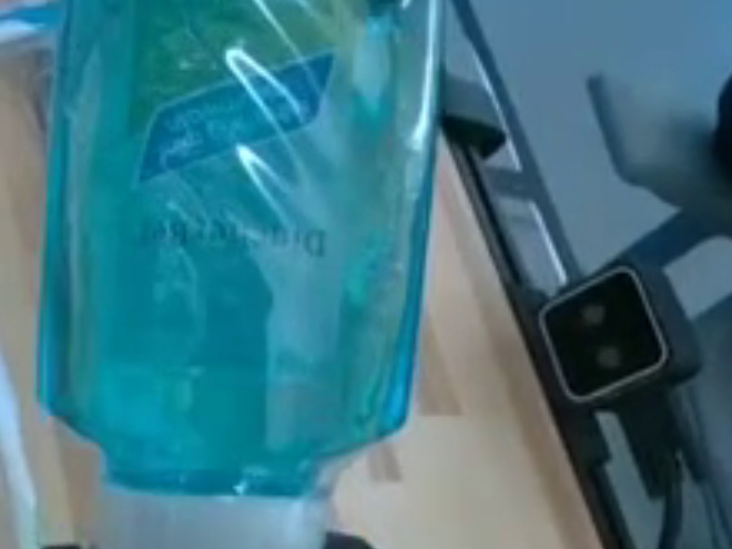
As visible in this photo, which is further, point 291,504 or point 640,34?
point 640,34

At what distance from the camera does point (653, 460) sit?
17.68 inches

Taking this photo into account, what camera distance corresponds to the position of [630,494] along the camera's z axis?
1.537 feet

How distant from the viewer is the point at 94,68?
97 millimetres

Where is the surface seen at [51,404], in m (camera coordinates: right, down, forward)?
(-0.030, 0.012, 0.099)

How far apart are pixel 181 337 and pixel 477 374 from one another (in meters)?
0.355

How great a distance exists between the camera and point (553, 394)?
1.524 feet

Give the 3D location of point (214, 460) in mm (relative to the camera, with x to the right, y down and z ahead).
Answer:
(-13, 16, 93)

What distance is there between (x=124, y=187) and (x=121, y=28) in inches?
0.56

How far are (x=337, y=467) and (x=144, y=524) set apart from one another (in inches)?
0.73

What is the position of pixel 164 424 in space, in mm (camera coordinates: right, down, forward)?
(-18, 13, 93)

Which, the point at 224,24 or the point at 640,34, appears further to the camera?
the point at 640,34

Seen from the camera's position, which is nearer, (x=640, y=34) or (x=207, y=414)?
(x=207, y=414)

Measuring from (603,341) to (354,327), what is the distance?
36.9 cm

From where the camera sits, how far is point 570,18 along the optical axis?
9.120 feet

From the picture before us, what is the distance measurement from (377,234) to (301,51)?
0.017m

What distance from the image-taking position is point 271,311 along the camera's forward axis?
9.5cm

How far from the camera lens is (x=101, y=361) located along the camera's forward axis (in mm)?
95

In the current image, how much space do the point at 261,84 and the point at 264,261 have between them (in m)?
0.015

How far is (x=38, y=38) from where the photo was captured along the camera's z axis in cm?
35.9

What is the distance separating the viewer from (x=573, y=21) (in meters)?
2.780
